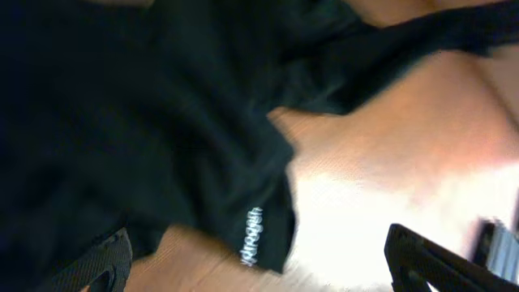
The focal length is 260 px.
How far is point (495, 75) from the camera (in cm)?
56.3
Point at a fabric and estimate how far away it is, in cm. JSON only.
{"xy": [144, 148], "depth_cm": 19.0}
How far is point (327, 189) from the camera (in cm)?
28.0
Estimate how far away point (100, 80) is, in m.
0.186
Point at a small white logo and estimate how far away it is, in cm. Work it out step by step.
Location: (255, 215)
Edge pixels: (246, 265), (257, 207)
Apparent size = √((257 - 246)² + (265 - 207)²) = 59 px
True size ≈ 4.7 cm
Depth = focal length · true size / apparent size = 260 · 4.7 / 59 = 20.7 cm
